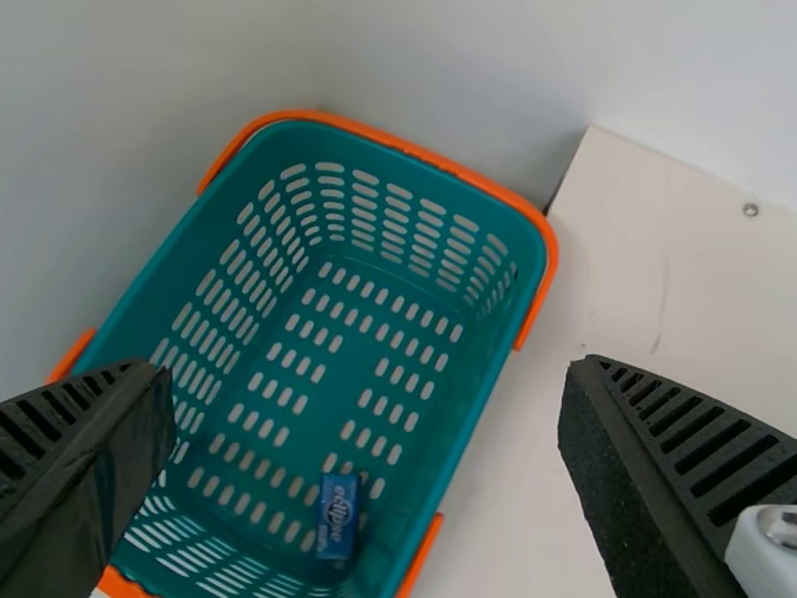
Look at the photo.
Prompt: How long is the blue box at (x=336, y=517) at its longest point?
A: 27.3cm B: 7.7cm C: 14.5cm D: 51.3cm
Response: B

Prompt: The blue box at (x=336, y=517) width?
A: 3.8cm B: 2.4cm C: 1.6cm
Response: A

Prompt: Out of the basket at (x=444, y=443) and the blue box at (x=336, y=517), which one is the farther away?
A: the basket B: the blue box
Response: B

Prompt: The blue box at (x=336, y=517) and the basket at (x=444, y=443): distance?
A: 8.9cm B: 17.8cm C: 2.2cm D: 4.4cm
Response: B

